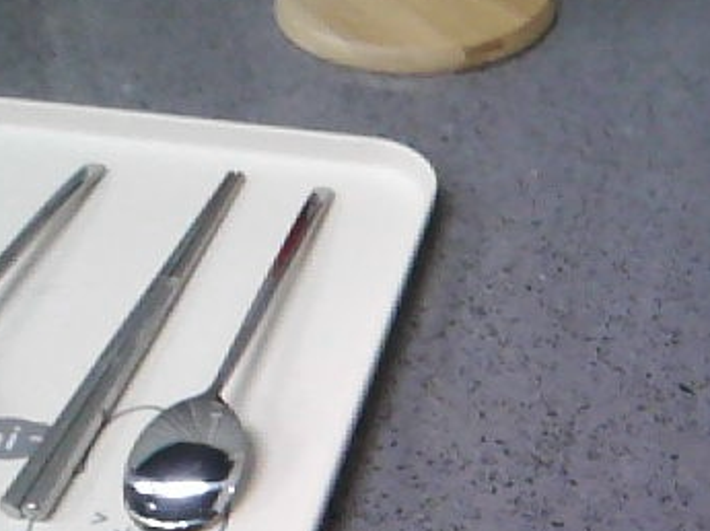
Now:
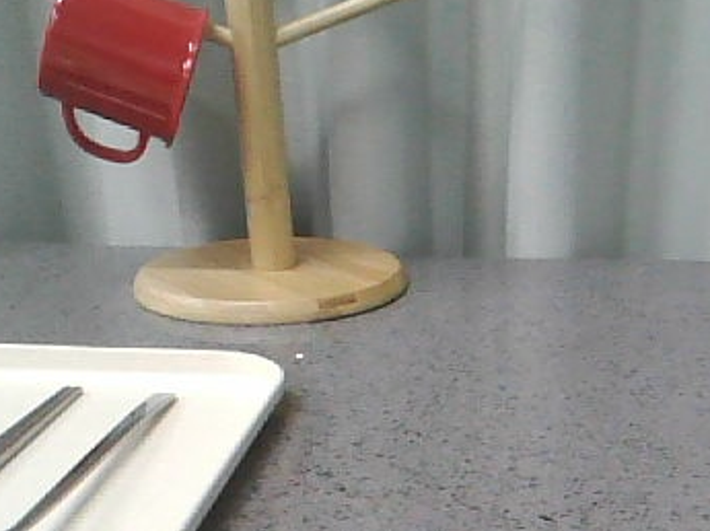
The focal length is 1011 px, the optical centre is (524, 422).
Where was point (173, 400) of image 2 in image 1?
[332, 198]
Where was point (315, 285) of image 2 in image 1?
[462, 20]
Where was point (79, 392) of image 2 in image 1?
[242, 178]
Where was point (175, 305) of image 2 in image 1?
[321, 44]
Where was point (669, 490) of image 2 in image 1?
out of view
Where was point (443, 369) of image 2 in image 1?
[593, 159]
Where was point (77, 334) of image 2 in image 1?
[226, 79]
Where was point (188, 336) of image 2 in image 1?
[335, 90]
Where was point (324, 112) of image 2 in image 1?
out of view
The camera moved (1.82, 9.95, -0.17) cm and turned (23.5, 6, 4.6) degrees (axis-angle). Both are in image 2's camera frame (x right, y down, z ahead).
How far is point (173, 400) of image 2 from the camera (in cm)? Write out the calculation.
In image 1: (332, 198)
Lens distortion: small
Corrected for the turn = (332, 198) rotated by (-23.5, -6, -4.6) degrees = (218, 639)
Parallax in y = 639 - 400 = 239 px
Pixels from centre = 639 - 422 = 217 px
Depth = (focal length × move down - pixels from centre × move ahead) / parallax = (1011 × 9.95 - 217 × (-0.17)) / 239 = (10059.45 - (-36.89)) / 239 = 10096.34 / 239 = 42.2 cm
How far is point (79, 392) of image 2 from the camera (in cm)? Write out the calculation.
In image 1: (242, 178)
Lens distortion: small
Corrected for the turn = (242, 178) rotated by (-23.5, -6, -4.6) degrees = (124, 626)
Parallax in y = 626 - 392 = 234 px
Pixels from centre = 626 - 422 = 204 px
Depth = (focal length × move down - pixels from centre × move ahead) / parallax = (1011 × 9.95 - 204 × (-0.17)) / 234 = (10059.45 - (-34.68)) / 234 = 10094.13 / 234 = 43.1 cm
